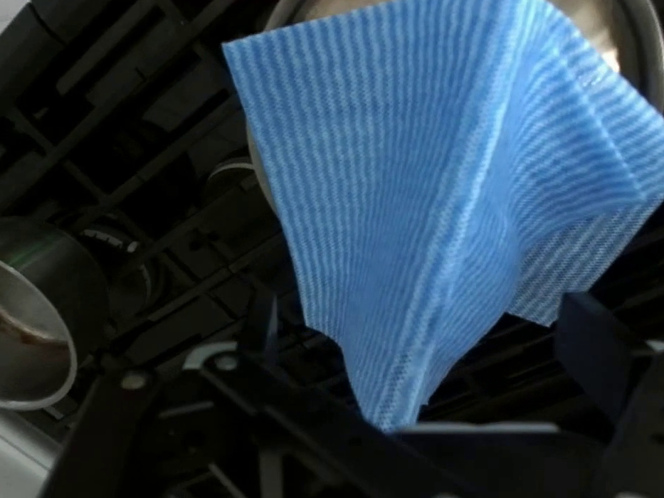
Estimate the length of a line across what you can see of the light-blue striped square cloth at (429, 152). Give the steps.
True span ≈ 17.1 cm
Opposite edges: (291, 253), (585, 40)
Apparent span = sqrt((585 - 291)^2 + (253 - 40)^2) = 363 px
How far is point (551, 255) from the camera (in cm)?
28.6
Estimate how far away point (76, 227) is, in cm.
43.6
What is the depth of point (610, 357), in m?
0.131
